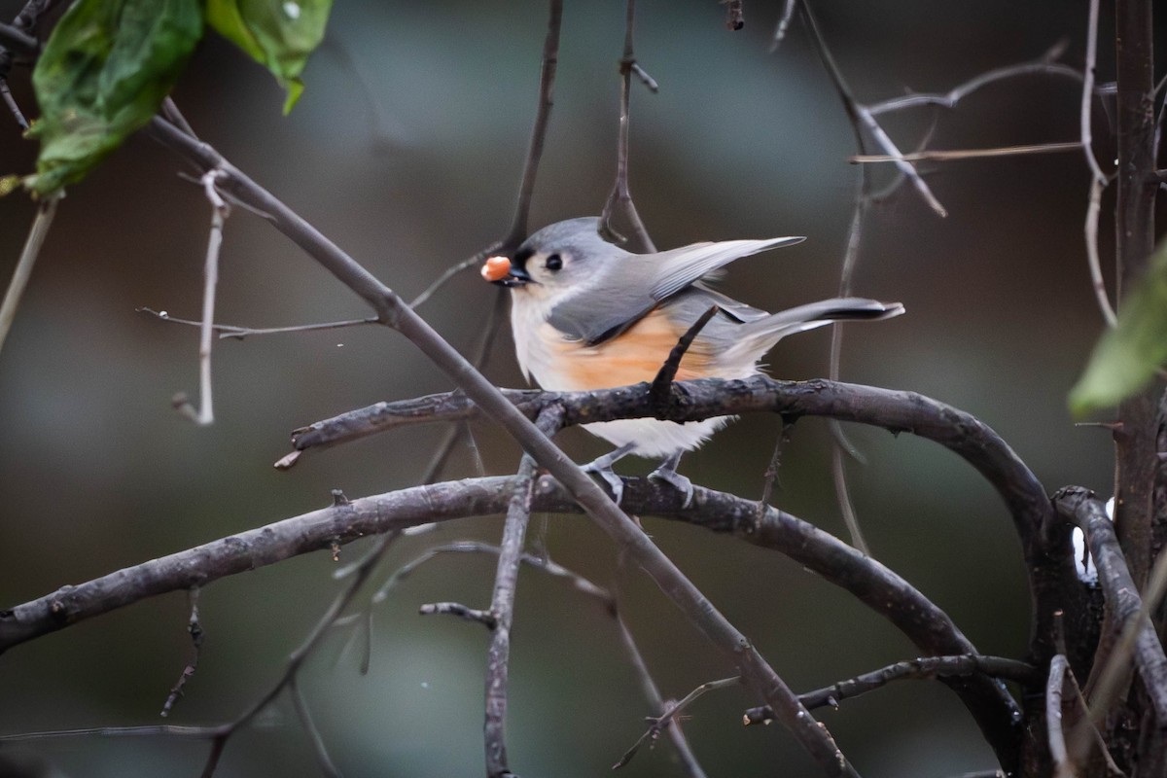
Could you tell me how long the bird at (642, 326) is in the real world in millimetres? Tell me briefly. 160 mm end to end.
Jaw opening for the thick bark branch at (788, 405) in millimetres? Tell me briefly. Best guess: 11 mm.
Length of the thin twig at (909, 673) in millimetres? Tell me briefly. Maybe 91 mm.
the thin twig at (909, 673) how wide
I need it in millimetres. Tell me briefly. Close to 5 mm.
